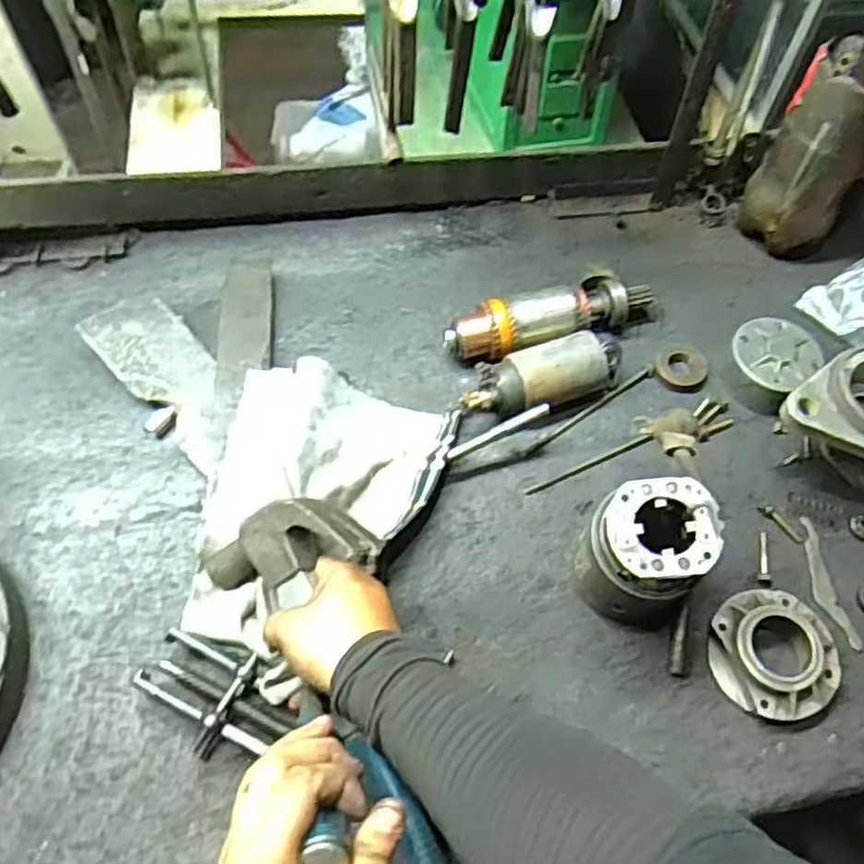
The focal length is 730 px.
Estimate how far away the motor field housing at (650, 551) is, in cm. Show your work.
Opposite edges: (650, 478), (650, 627)
Actual size: about 10.2 cm
Apparent size = 627 - 478 = 149 px
Depth = focal length * actual size / apparent size = 730 * 10.2 / 149 = 50.0 cm
